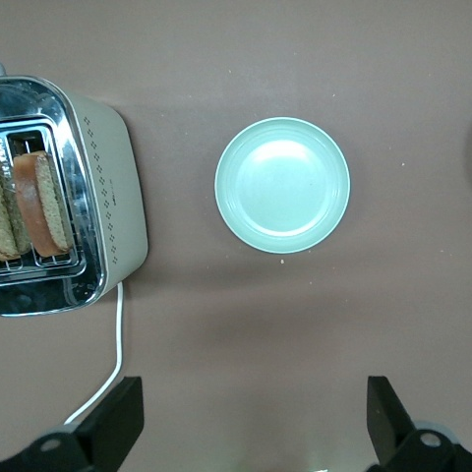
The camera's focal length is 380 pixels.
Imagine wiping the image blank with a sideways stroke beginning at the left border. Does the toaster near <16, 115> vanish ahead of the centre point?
yes
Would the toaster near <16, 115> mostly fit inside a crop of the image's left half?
yes
